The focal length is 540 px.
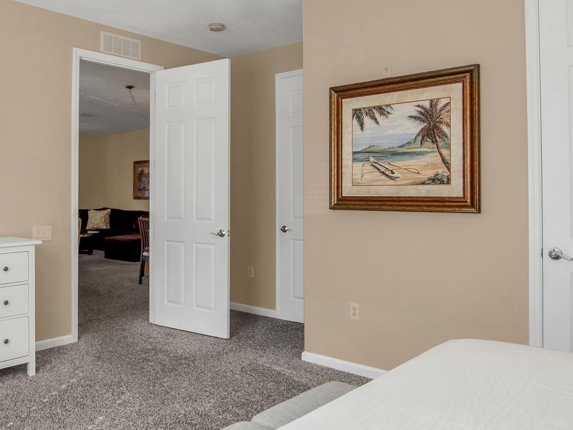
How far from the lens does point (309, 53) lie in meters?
3.73

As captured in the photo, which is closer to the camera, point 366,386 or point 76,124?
point 366,386

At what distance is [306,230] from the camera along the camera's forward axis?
383 centimetres

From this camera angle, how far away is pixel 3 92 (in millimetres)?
3601

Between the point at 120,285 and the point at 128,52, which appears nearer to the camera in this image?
the point at 128,52

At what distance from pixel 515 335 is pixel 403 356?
67cm

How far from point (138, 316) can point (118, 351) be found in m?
1.12

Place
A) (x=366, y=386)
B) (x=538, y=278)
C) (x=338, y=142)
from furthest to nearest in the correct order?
(x=338, y=142)
(x=538, y=278)
(x=366, y=386)

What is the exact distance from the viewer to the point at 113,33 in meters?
4.25

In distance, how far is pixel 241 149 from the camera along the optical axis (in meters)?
5.36

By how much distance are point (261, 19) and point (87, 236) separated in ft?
21.8

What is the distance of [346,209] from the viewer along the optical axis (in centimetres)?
355

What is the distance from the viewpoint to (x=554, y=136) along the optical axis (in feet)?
9.28

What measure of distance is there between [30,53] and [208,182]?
5.58 ft

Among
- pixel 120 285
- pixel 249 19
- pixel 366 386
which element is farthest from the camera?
pixel 120 285

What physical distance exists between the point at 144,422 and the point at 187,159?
2378 millimetres

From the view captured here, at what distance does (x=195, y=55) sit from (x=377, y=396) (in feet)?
14.1

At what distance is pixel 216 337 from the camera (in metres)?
4.42

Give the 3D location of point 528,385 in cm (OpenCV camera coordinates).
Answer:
(66, 46, 159)

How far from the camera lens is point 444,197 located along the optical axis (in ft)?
10.3

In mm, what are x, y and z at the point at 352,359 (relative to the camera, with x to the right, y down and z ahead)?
(413, 926, 3631)

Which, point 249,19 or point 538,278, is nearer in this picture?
point 538,278

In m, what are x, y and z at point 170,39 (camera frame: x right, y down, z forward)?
(-1.06, -1.61, 4.71)
